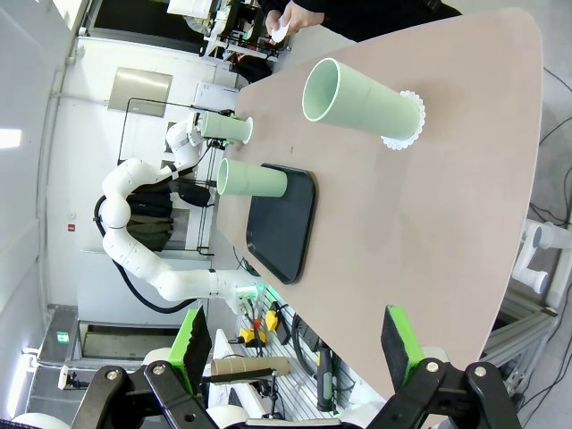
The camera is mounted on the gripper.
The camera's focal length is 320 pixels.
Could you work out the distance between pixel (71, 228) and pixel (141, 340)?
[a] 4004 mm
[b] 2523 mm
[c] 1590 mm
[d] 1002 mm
[b] 2523 mm
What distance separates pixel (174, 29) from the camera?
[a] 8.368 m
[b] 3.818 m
[b] 3.818 m
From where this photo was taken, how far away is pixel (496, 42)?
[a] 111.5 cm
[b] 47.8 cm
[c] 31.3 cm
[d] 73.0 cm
[c] 31.3 cm
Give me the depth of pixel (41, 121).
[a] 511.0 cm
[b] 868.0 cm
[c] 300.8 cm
[c] 300.8 cm
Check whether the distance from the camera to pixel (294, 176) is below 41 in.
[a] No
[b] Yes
[b] Yes
